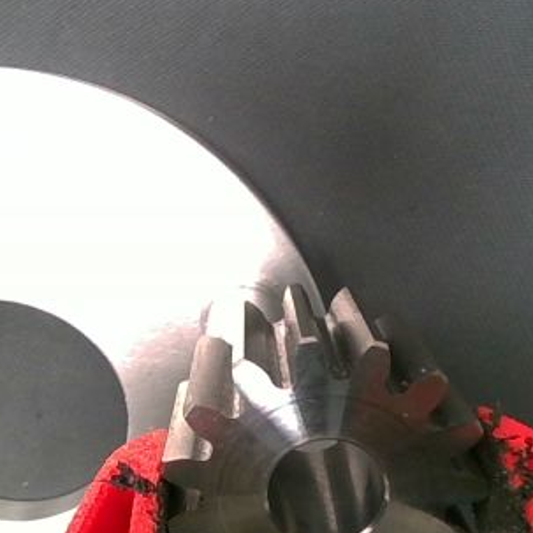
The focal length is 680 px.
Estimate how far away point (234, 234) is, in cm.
12.7
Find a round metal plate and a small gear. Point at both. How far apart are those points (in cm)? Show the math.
Round metal plate: at (44, 192), depth ≈ 12.3 cm
Small gear: at (345, 459), depth ≈ 9.3 cm
Offset across the image ≈ 6.5 cm
Depth offset = 12.3 - 9.3 = 3.0 cm
Total distance = sqrt(offset across the image^2 + depth offset^2) = sqrt(6.5^2 + 3.0^2) = 7.2 cm
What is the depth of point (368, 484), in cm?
8.9
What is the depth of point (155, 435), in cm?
9.3
